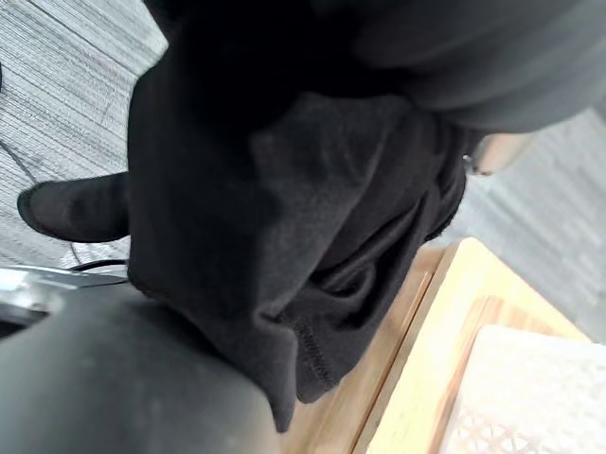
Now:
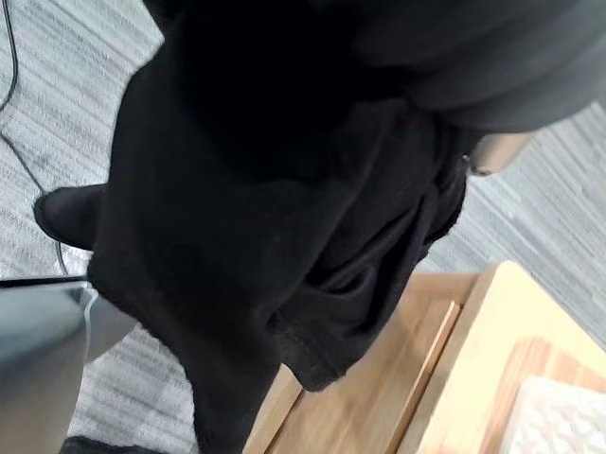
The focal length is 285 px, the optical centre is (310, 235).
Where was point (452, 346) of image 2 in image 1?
[425, 306]
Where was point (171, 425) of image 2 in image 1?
hidden
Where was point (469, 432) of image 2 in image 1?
[439, 370]
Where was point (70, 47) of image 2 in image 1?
[51, 46]
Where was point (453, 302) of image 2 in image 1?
[426, 272]
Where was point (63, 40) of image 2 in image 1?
[44, 39]
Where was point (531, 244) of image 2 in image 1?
[505, 214]
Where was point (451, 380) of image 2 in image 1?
[424, 331]
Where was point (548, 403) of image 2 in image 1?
[498, 343]
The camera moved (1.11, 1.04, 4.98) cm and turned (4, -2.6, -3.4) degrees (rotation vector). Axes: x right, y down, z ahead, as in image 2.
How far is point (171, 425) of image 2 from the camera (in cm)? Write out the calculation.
Same point in image 1: hidden, so can't triangulate
Depth by eye ≈ 61.5 cm
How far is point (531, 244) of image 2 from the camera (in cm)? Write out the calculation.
Same point in image 1: (505, 214)
Lens distortion: small
With the camera's turn undone = (505, 214) rotated by (-4, 2.6, 3.4) degrees = (525, 246)
Disparity in x = 525 − 531 = -6 px, too small to triangulate
Depth by eye ≈ 103.6 cm
